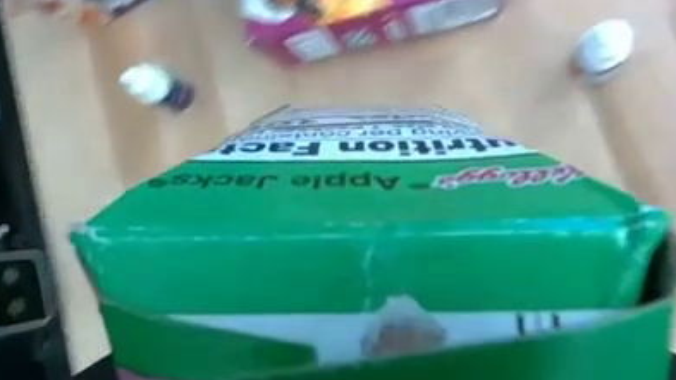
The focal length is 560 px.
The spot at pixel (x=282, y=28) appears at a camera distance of 0.261 m.
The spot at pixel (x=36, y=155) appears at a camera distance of 0.349 m.
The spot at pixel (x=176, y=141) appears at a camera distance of 0.321 m.
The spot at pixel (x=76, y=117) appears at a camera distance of 0.342 m.
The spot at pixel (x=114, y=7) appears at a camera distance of 0.323 m.
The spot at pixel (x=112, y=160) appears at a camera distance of 0.332 m.
